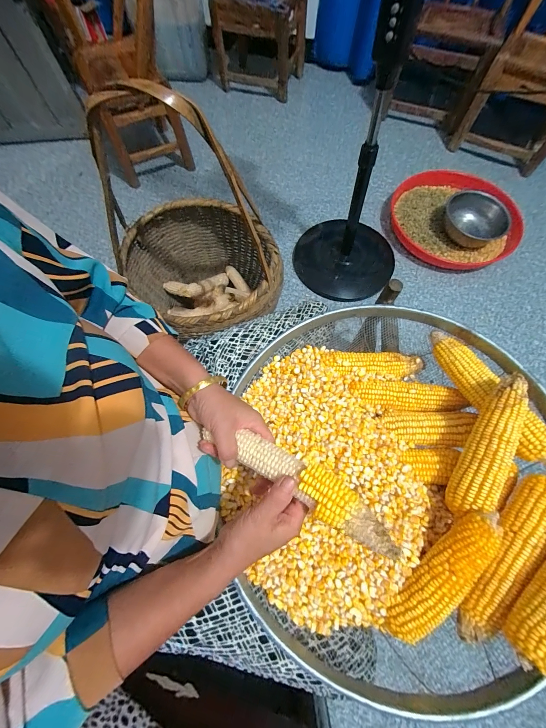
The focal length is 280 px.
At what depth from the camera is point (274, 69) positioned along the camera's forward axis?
4.390 feet

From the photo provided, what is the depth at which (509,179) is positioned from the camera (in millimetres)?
1140

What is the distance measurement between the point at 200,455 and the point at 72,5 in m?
1.766

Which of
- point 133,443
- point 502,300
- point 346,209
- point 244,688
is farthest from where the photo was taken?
point 346,209

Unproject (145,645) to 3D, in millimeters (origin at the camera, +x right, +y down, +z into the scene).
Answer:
(-111, 245, 242)

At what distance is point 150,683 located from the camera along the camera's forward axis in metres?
0.463

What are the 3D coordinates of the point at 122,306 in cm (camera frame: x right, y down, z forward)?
(-18.5, -7.1, 34.2)

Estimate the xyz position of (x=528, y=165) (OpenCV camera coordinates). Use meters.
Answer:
(1.026, -0.798, 1.117)

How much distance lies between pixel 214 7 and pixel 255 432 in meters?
1.650

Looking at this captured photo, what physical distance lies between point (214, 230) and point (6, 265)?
27.02 inches

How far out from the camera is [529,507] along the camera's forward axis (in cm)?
36.4

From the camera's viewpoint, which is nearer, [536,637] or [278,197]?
[536,637]

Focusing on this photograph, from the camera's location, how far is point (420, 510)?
400 millimetres

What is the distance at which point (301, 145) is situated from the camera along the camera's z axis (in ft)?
3.988

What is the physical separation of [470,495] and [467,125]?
1491mm

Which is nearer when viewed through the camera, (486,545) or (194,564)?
(194,564)

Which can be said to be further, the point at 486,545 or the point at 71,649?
the point at 486,545

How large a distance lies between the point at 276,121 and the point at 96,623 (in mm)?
1684

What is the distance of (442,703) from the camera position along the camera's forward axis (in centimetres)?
30.0

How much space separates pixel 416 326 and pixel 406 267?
24.0cm

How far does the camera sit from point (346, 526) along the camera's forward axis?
26.4cm

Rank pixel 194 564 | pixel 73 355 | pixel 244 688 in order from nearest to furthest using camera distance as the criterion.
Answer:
1. pixel 73 355
2. pixel 194 564
3. pixel 244 688

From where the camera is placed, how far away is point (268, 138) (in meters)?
1.223
